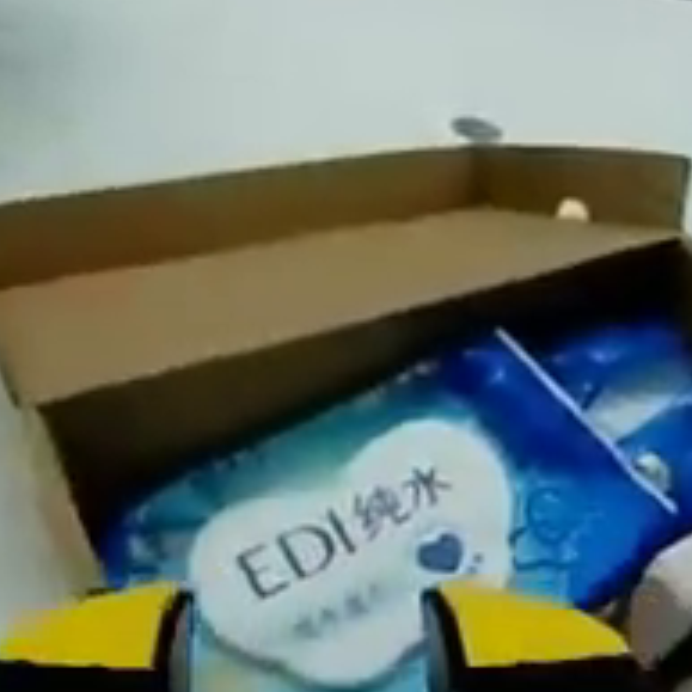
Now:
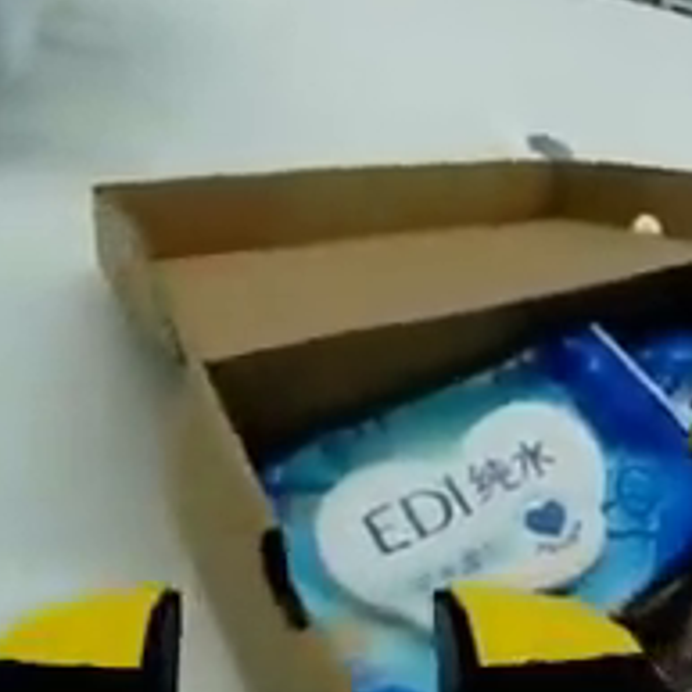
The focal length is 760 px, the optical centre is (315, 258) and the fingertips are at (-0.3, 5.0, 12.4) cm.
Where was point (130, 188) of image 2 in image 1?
[4, 209]
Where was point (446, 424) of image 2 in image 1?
[331, 450]
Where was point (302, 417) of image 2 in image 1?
[165, 453]
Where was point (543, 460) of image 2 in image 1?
[438, 487]
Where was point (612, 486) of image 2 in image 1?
[521, 512]
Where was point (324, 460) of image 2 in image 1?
[195, 496]
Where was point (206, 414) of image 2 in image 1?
[43, 460]
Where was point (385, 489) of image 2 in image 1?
[261, 526]
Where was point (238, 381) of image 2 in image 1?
[83, 421]
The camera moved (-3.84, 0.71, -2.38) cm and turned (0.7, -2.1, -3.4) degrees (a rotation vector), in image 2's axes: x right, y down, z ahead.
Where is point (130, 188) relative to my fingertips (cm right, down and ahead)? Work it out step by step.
Same point in image 1: (4, 209)
Lens distortion: too large to triangulate
Estimated depth ≈ 35.7 cm
Right of the camera ≈ -8.9 cm
Down from the camera ≈ -3.4 cm
Offset = (right, down, depth) - fingertips = (-8.9, -3.4, 35.7) - (-0.3, 5.0, 12.4) = (-8.6, -8.4, 23.3) cm
Is that point where the fingertips would close? no
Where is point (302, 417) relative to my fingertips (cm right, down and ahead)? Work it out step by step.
Same point in image 1: (165, 453)
Lens distortion: small
Without the rotation = (165, 453) rotated by (-0.7, 2.1, 3.4) degrees = (182, 453)
Disparity in x = 182 - 302 = -120 px
Pixels from centre = 182 - 315 = -133 px
Depth = (focal length · move right - pixels from centre · move ahead) / disparity = (760 · (-3.84) - (-133) · (-2.38)) / (-120) = (-2918.4 - 316.54) / (-120) = -3234.94 / (-120) = 27.0 cm
Right of the camera ≈ -0.4 cm
Down from the camera ≈ 5.8 cm
Offset = (right, down, depth) - fingertips = (-0.4, 5.8, 27.0) - (-0.3, 5.0, 12.4) = (-0.1, 0.8, 14.6) cm
Is that point where the fingertips would close? no
